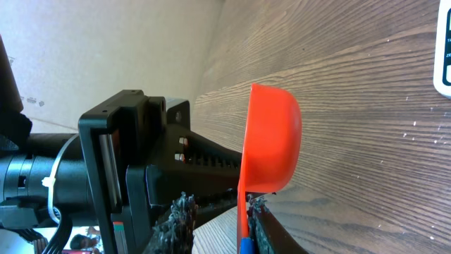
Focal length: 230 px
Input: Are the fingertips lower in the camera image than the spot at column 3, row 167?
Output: yes
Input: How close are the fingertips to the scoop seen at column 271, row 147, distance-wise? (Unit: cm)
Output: 3.9
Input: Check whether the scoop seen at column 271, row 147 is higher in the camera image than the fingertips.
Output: yes
